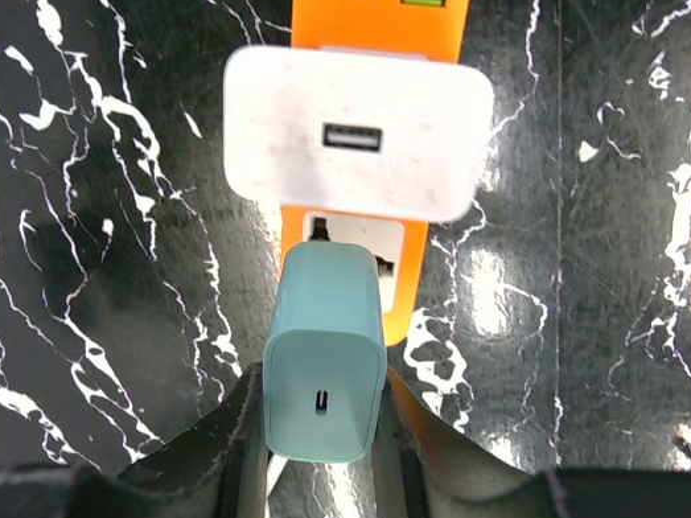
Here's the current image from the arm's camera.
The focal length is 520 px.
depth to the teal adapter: 11.1 centimetres
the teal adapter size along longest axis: 5.7 centimetres
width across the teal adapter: 2.7 centimetres
